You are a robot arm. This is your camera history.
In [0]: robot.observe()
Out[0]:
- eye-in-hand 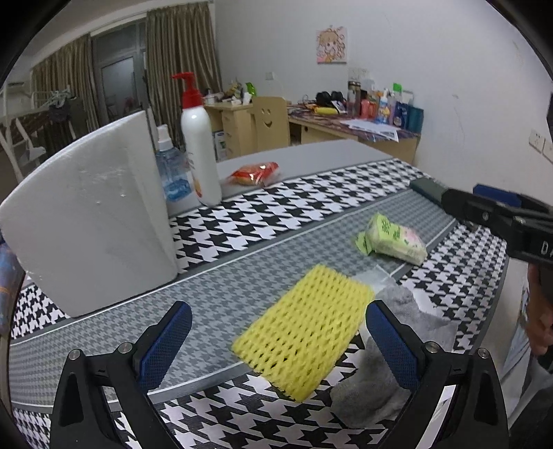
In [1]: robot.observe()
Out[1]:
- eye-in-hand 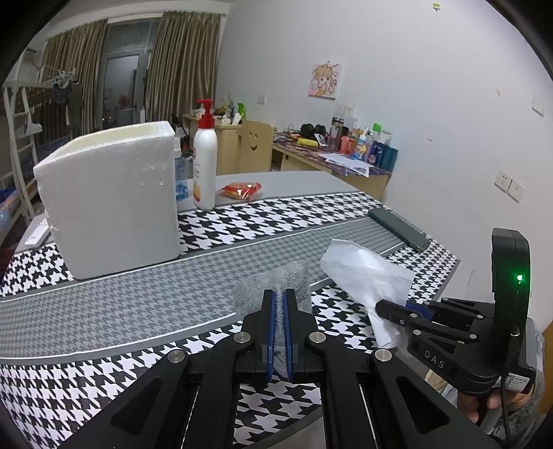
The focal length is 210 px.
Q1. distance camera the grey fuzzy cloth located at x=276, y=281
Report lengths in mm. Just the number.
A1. 131

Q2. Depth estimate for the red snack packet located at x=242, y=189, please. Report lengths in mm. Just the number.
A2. 423

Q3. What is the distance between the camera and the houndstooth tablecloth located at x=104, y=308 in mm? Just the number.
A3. 172

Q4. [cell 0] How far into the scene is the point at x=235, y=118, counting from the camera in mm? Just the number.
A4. 1507

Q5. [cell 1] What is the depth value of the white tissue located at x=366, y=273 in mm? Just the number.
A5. 219

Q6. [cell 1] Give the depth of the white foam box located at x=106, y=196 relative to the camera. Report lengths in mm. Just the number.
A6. 163

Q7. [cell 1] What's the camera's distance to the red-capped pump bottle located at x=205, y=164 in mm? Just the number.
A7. 326

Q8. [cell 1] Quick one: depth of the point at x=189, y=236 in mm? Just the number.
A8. 306

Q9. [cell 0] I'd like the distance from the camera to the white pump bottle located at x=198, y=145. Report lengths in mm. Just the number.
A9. 241

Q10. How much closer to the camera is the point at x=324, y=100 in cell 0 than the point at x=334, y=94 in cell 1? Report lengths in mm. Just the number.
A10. 168

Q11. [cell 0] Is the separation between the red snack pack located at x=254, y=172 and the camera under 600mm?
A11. yes

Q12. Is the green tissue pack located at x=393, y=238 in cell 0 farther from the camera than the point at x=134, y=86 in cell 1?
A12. no

